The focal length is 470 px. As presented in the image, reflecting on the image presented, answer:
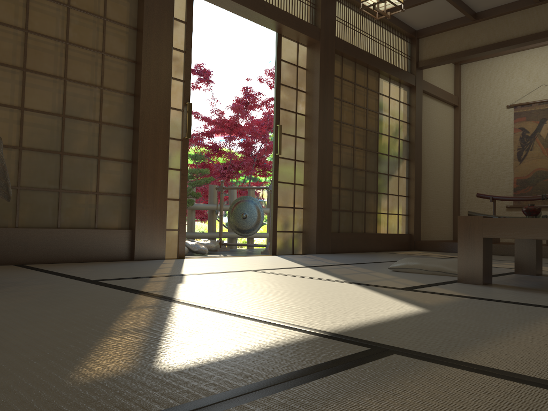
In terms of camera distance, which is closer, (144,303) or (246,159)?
(144,303)

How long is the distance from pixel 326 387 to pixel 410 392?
14 cm

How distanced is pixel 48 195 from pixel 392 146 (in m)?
4.34

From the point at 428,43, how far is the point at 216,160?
16.6ft

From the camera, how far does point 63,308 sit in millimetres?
1461

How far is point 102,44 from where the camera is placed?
3.37 metres

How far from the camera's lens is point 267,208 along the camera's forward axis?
8155mm

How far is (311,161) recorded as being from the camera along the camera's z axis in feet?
16.3

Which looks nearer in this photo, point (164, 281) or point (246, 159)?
point (164, 281)

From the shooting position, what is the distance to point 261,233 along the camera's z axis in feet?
26.4

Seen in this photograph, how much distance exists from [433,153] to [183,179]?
4319 mm

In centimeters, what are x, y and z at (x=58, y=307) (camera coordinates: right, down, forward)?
(-67, 32, 147)

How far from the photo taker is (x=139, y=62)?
11.5 feet

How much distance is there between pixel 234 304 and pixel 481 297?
1050 millimetres

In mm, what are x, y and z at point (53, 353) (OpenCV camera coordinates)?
(-446, 300, 962)

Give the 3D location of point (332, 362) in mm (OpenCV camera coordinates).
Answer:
(117, 314, 951)

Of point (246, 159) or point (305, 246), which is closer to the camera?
point (305, 246)

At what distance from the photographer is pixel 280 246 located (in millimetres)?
4794

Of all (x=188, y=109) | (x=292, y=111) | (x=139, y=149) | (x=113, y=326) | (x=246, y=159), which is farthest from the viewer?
(x=246, y=159)

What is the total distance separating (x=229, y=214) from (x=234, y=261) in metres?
3.42

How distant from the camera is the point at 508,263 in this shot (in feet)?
13.6

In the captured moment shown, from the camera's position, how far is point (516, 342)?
45.6 inches

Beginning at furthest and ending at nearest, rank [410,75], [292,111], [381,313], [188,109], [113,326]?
[410,75] > [292,111] > [188,109] > [381,313] > [113,326]
